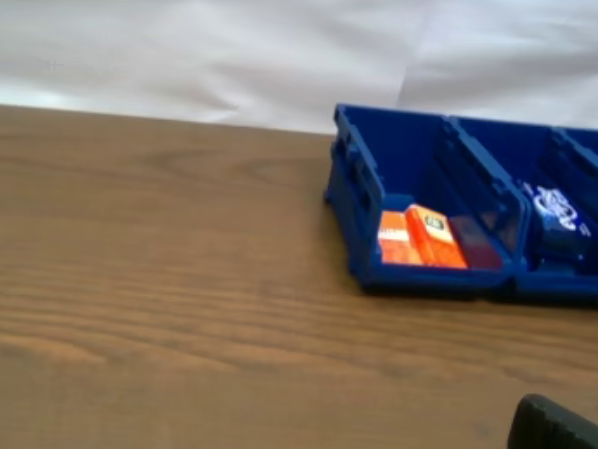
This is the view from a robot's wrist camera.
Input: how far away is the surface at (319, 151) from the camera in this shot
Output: Around 602mm
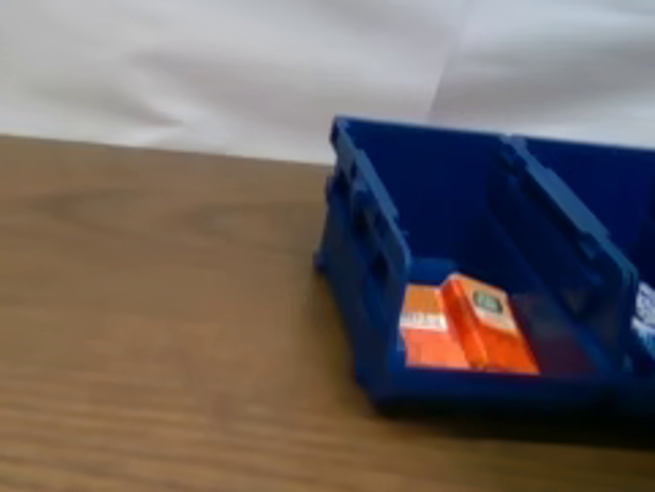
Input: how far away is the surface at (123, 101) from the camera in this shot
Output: Around 574mm
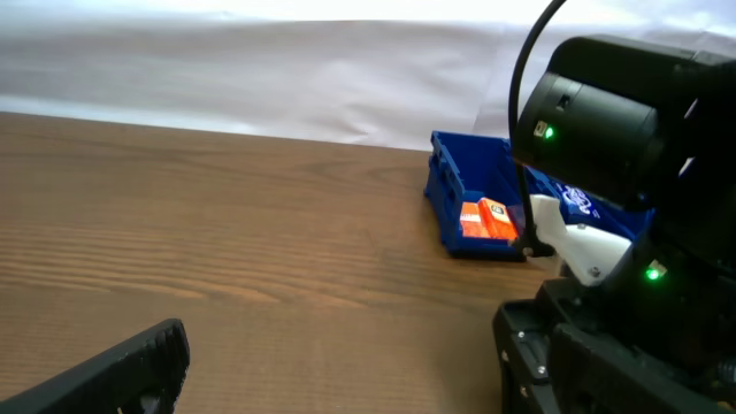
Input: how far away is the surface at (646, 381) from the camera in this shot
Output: Around 67mm
